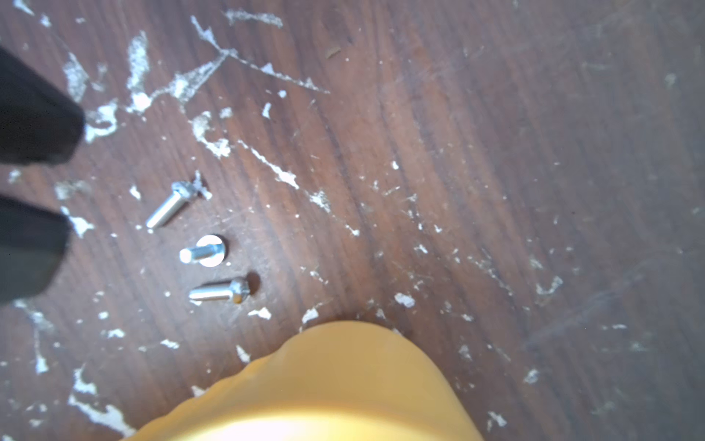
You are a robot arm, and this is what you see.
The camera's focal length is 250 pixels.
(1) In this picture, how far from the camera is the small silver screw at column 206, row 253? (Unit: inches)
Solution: 4.0 in
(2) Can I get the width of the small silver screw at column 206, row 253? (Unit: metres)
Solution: 0.012 m
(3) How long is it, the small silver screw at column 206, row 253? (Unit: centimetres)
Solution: 1.7 cm
